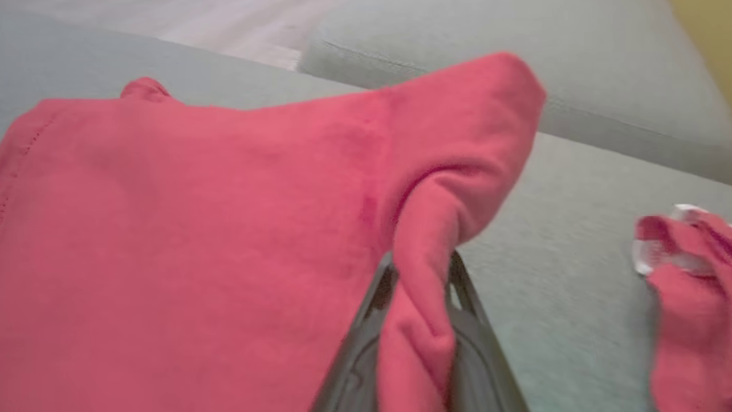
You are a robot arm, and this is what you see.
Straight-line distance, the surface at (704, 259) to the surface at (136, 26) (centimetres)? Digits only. 152.5
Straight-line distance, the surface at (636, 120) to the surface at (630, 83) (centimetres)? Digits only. 4.9
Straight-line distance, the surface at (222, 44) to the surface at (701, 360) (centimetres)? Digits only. 133.3
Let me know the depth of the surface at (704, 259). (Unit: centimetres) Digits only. 15.2
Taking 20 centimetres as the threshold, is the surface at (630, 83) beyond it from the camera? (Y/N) Y
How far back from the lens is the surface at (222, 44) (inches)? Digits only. 48.4
